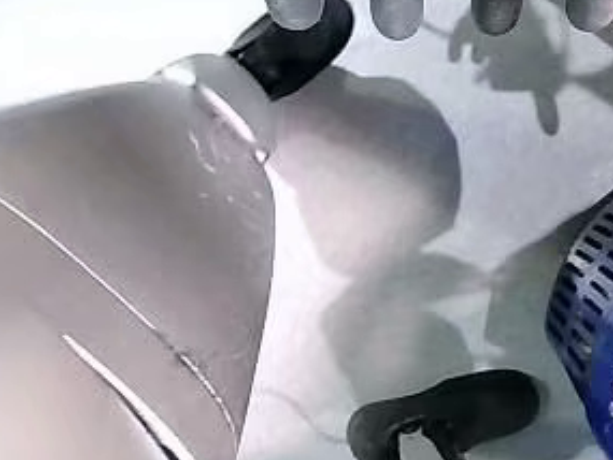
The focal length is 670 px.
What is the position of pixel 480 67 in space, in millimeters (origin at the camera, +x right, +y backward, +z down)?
(167, -627, -157)

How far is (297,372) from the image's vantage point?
0.720 metres

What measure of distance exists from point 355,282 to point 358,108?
176mm

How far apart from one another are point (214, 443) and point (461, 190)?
1.832 ft

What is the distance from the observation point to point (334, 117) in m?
0.651

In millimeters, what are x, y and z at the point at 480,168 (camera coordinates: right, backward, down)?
(173, -654, -60)

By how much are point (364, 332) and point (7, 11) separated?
44.0 centimetres

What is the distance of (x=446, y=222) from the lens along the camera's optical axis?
671mm

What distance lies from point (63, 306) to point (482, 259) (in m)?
0.593

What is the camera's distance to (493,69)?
2.053 feet

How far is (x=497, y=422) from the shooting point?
0.635 m

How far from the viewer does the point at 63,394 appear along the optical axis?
0.378 feet

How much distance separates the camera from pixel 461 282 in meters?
0.688

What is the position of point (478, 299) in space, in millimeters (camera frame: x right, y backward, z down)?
(179, -693, 75)

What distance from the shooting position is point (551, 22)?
60.7 cm

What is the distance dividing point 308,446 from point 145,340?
644 millimetres

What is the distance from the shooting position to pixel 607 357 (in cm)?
45.7
